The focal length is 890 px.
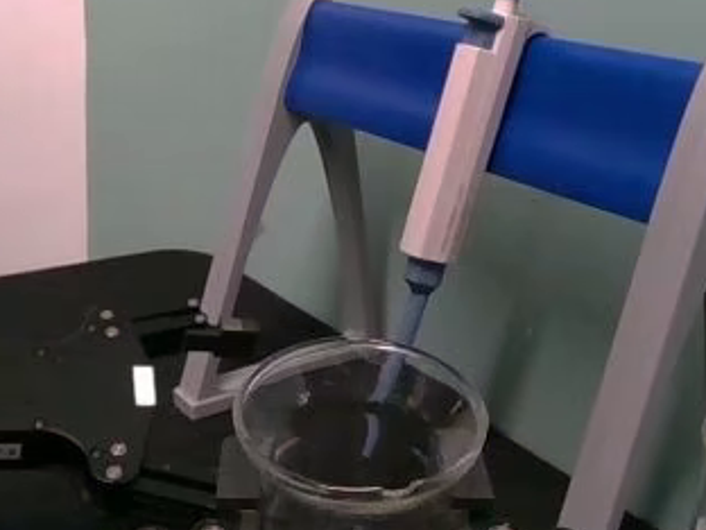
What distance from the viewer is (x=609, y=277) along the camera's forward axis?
1.685 ft

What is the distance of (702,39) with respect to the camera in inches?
17.42

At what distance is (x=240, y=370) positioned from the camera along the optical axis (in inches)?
24.08

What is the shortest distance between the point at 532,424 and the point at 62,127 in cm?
69.0

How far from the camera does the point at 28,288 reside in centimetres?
73.3

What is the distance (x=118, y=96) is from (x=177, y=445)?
0.538 metres

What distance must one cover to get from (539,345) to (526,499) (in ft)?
0.303

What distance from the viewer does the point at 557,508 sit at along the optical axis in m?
0.526

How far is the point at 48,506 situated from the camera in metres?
0.481

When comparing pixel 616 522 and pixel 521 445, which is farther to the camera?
pixel 521 445

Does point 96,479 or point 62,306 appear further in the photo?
point 62,306

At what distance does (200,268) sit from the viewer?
815 mm

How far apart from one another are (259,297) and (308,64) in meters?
0.289

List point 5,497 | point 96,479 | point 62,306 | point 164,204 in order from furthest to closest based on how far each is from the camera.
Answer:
1. point 164,204
2. point 62,306
3. point 5,497
4. point 96,479

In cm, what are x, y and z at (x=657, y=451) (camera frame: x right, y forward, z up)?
(16.8, 51.1, -10.2)

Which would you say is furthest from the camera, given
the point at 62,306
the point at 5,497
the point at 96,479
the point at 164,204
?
the point at 164,204

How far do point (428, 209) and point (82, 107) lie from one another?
0.731m

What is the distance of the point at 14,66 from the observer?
969mm

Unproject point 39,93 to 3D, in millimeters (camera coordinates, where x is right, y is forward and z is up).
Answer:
(-361, 996, 197)

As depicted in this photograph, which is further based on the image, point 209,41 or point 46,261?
point 46,261

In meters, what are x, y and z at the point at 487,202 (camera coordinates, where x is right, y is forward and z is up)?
(0.086, 0.577, 0.041)

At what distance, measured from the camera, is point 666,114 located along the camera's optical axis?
0.360 meters

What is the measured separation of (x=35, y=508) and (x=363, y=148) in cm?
33.0
